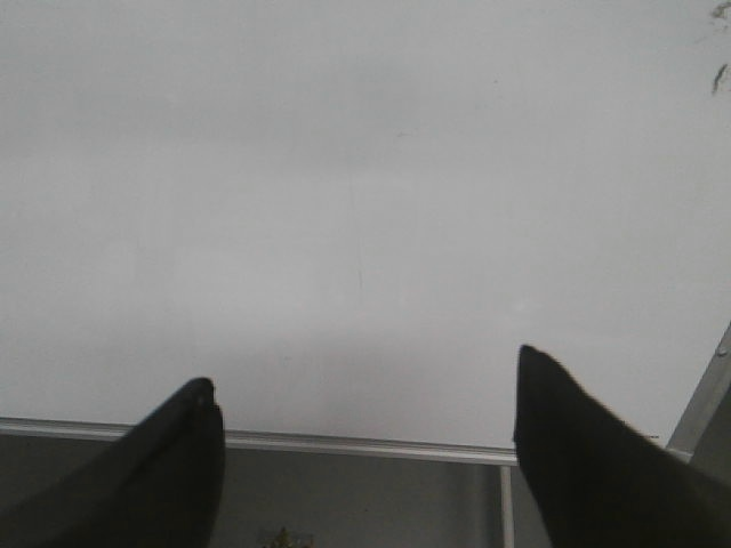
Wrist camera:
sideways move needed to align with the whiteboard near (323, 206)? [cm]
=> 2.4 centimeters left.
How far should I advance the hand so its fingertips are level with the whiteboard? [cm]
=> Approximately 21.0 centimeters.
